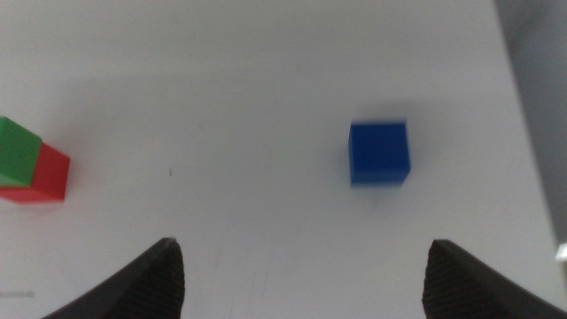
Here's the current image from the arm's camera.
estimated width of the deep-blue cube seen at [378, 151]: 52 mm
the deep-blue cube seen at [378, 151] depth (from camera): 363 mm
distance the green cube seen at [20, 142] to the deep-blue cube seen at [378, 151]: 324 mm
